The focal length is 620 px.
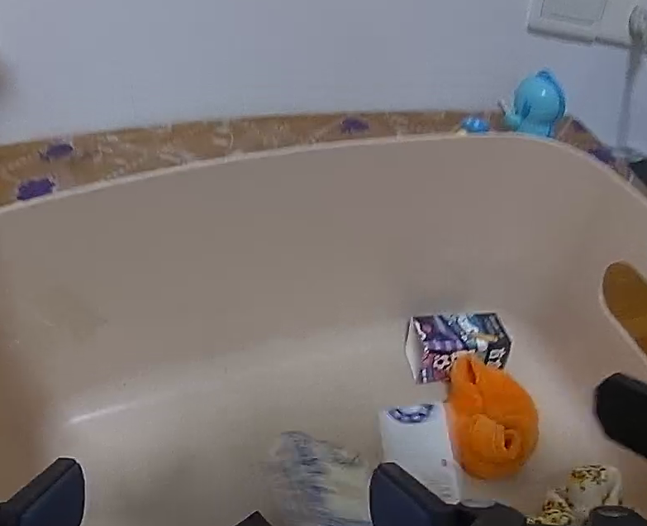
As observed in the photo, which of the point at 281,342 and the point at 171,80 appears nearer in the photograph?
the point at 281,342

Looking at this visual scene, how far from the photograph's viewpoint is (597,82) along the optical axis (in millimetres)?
574

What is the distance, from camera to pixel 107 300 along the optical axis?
0.23 meters

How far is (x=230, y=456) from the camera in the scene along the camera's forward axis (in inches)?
9.98

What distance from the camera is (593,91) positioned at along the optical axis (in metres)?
0.58

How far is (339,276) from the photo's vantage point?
27.7cm

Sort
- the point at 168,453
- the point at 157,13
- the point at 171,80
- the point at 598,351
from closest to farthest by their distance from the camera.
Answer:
the point at 168,453, the point at 598,351, the point at 157,13, the point at 171,80

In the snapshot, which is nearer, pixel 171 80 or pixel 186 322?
pixel 186 322

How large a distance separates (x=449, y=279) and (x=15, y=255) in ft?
0.66

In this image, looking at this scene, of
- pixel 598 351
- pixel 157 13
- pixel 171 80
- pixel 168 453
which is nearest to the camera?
pixel 168 453

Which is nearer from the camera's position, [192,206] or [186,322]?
[192,206]

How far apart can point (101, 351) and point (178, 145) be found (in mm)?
250

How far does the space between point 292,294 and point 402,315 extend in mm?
64

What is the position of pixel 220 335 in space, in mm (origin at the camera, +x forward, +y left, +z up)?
(272, 46, -32)

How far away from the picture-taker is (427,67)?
0.52 metres

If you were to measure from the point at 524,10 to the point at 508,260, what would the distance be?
315 mm

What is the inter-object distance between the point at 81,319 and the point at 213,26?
295mm

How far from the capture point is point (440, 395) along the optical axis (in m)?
0.29

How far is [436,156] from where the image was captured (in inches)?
10.22

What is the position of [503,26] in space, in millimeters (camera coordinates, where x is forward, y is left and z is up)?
(509, -166, 211)

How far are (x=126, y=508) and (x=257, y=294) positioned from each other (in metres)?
0.11

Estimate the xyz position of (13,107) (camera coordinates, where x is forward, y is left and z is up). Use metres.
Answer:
(0.434, 0.240, 0.129)

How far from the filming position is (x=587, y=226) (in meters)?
0.27
